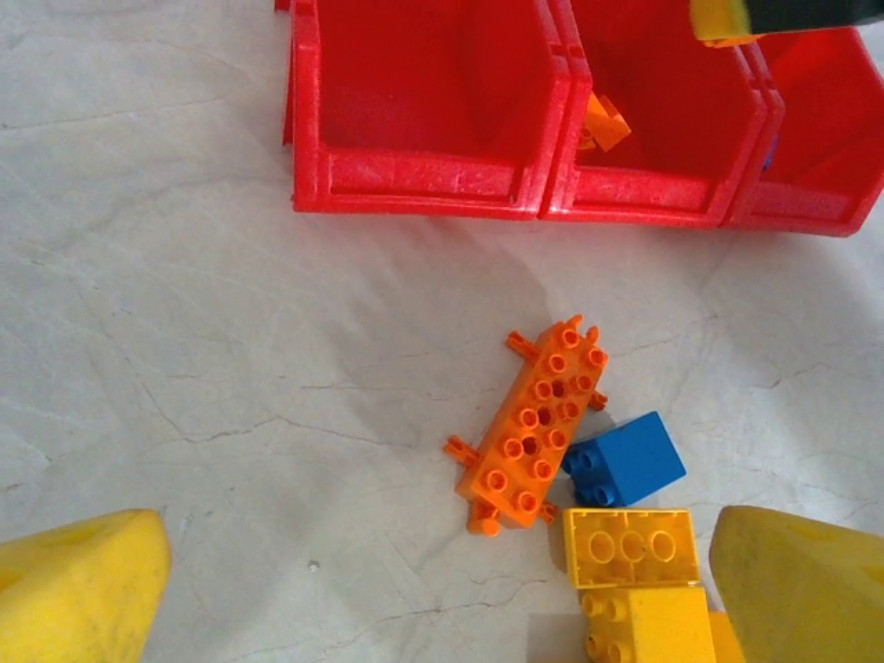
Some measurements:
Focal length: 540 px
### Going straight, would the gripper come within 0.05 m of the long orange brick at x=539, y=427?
No

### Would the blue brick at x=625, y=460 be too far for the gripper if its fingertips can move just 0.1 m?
Yes

